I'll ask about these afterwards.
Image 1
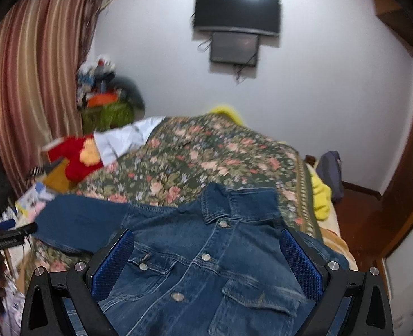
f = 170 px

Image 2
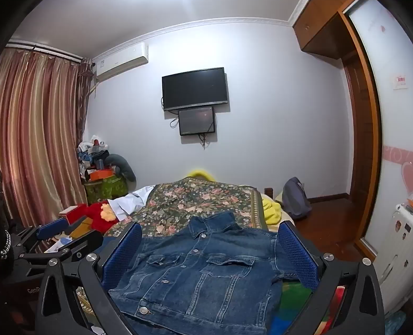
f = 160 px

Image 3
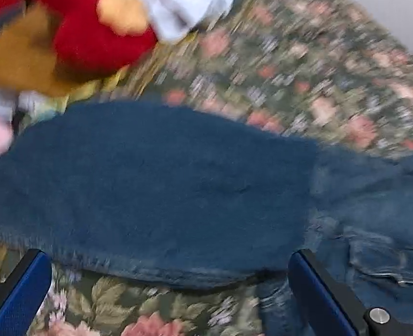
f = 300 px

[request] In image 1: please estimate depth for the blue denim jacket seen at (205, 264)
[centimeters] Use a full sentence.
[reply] The blue denim jacket seen at (205, 264) is at a depth of 27.6 cm.
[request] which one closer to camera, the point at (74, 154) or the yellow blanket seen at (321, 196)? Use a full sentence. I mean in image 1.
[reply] The point at (74, 154) and the yellow blanket seen at (321, 196) differ in depth, and the closer of them is the yellow blanket seen at (321, 196).
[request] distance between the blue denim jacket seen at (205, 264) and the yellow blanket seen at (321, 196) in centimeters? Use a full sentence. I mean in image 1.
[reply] From the blue denim jacket seen at (205, 264) to the yellow blanket seen at (321, 196) it is 45.3 cm.
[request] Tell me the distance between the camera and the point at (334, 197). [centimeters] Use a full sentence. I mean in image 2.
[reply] The point at (334, 197) has a depth from the camera of 173.7 cm.
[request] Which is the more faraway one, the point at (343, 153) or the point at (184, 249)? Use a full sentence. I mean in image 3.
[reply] Depth comparison of the point at (343, 153) and the point at (184, 249): the farther is the point at (343, 153).
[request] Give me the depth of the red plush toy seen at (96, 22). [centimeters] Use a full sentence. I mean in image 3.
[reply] The z-distance from the camera to the red plush toy seen at (96, 22) is 40.9 cm.
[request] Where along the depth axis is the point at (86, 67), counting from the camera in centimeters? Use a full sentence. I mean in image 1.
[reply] The depth at the point at (86, 67) is 135.0 cm.
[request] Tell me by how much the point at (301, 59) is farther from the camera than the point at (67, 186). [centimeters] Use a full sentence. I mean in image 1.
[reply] The depth gap between the point at (67, 186) and the farther point at (301, 59) is 53.9 cm.
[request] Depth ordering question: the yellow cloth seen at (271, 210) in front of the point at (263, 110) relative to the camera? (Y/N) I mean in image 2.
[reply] Y.
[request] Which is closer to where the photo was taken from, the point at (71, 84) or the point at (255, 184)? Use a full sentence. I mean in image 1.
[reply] In the depth comparison of the point at (71, 84) and the point at (255, 184), the closer one is the point at (255, 184).
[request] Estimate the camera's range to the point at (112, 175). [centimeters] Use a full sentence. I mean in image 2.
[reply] The range from the camera to the point at (112, 175) is 174.2 cm.
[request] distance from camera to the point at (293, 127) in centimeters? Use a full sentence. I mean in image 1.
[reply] Along the camera's viewing axis, the point at (293, 127) is 142.7 cm out.
